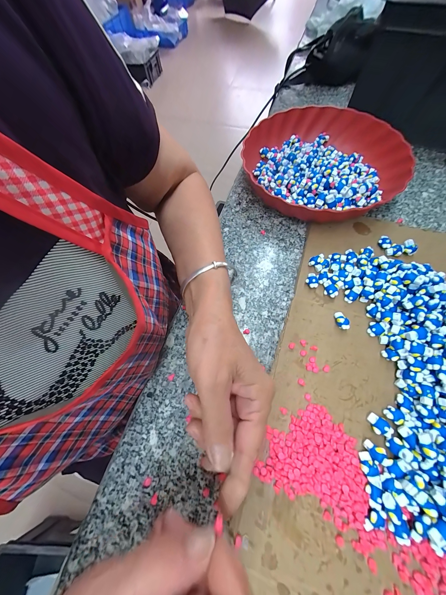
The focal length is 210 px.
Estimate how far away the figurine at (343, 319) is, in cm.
25.6
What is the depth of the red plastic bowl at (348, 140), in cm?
34.7
